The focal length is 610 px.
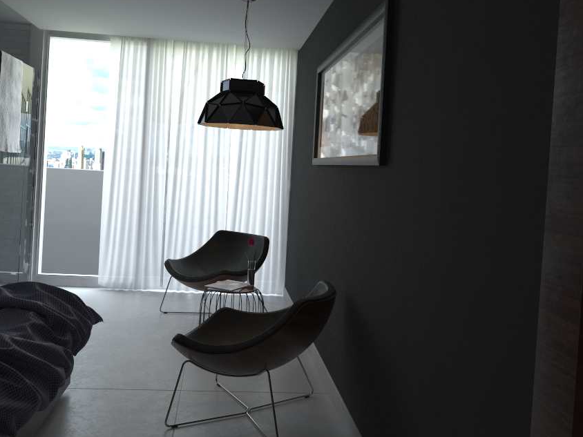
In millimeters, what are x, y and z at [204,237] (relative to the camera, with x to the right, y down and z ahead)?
(-878, 192, 6142)

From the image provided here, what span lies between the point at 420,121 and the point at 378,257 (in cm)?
73

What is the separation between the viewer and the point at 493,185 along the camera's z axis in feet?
5.20

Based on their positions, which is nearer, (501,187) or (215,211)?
(501,187)

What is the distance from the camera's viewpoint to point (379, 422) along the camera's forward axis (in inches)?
101

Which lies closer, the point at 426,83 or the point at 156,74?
the point at 426,83

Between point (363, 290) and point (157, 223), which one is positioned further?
point (157, 223)

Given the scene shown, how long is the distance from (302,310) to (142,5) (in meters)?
2.92

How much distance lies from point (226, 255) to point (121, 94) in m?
1.92

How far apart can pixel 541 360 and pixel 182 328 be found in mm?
4118

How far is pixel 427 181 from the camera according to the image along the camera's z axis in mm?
2093

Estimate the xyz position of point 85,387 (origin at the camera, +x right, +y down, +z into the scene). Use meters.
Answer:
(-1.16, 0.95, 3.48)

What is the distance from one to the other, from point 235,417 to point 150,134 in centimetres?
349

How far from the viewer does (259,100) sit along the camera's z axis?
407 centimetres

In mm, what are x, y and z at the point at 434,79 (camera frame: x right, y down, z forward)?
(488, -472, 2055)

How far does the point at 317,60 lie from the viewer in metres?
4.76

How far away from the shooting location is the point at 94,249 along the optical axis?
6.13 meters

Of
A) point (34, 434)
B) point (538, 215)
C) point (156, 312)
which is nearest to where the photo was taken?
point (538, 215)

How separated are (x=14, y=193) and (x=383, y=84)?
4.02 m

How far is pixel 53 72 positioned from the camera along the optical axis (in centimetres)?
592

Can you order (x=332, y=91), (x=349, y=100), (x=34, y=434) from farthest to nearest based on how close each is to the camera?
(x=332, y=91) → (x=349, y=100) → (x=34, y=434)

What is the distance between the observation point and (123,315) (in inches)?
201

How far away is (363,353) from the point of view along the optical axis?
288 cm
